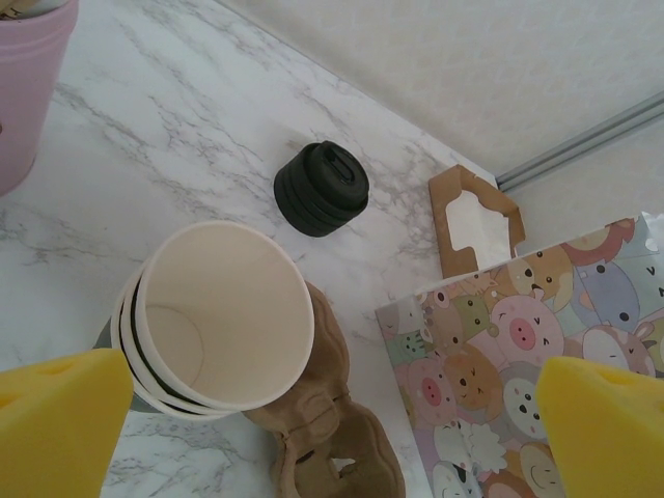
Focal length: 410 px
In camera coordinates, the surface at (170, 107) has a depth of 381 mm.
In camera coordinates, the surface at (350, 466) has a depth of 338 mm.
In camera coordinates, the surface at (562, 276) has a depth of 315 mm.
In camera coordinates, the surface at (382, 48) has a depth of 590 mm.
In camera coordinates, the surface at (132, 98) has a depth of 357 mm.
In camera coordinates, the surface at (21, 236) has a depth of 263 mm.
